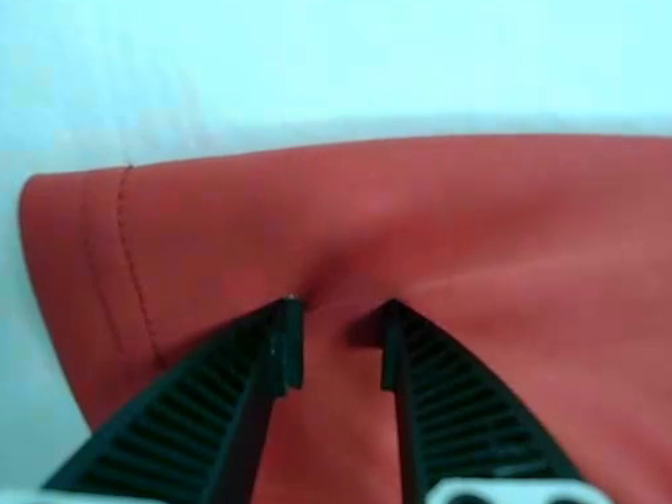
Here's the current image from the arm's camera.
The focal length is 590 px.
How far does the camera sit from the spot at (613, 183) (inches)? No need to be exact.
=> 5 in
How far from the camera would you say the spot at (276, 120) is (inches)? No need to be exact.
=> 5 in
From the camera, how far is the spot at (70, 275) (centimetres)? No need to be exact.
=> 13 cm
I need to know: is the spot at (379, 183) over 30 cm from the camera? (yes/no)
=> no
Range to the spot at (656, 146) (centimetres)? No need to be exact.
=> 14 cm
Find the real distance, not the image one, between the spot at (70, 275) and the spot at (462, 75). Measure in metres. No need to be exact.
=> 0.10 m
